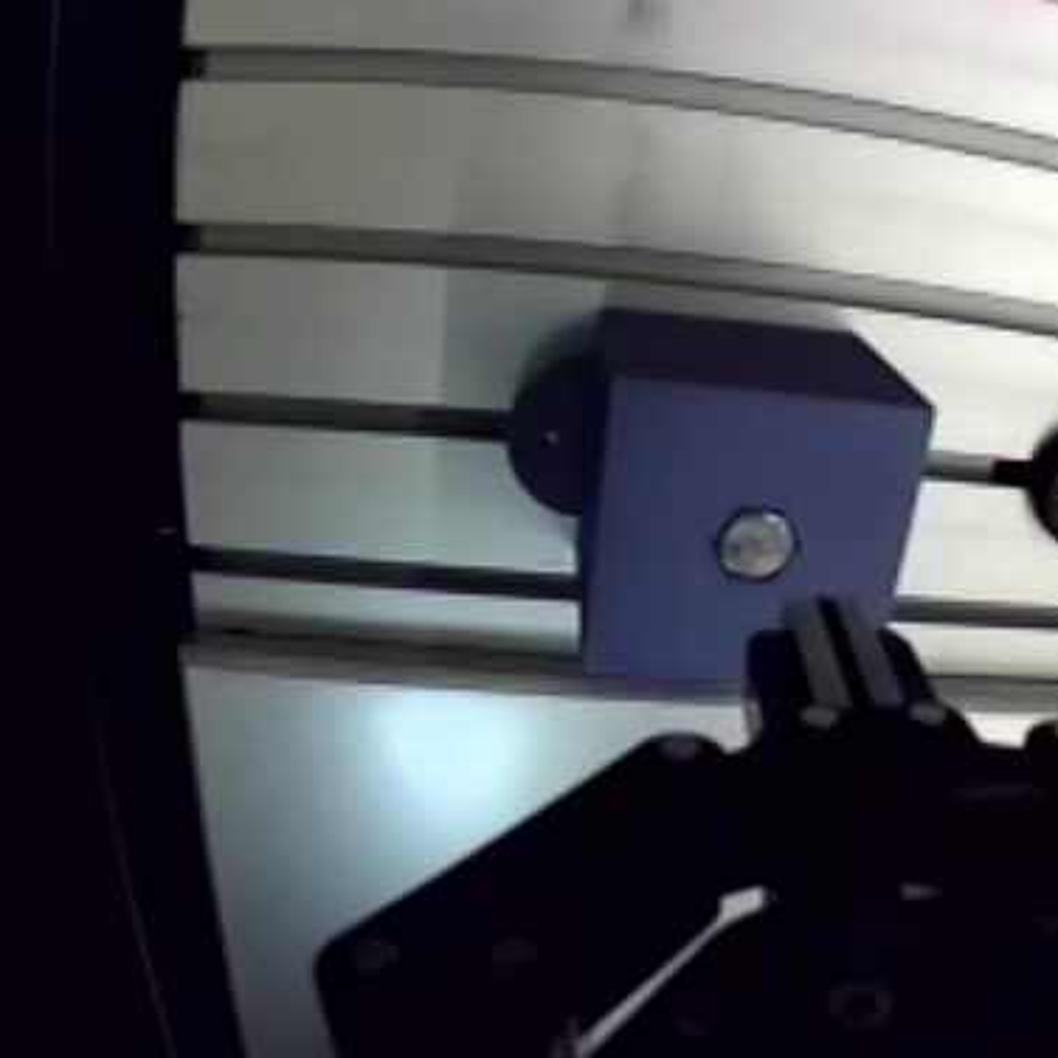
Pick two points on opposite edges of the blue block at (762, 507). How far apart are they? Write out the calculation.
Physical span ≈ 7.5 cm
Edge pixels: (595, 491), (909, 521)
Apparent span = sqrt((909 - 595)^2 + (521 - 491)^2) = 315 px
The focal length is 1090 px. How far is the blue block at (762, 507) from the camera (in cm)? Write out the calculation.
Distance = focal length * physical span / apparent span = 1090 * 7.5 / 315 = 26.0 cm
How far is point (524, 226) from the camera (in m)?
0.28
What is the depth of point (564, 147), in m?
0.28
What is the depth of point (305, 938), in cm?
36.9
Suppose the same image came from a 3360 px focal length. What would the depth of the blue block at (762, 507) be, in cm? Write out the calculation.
Distance = focal length * physical span / apparent span = 3360 * 7.5 / 315 = 80.0 cm
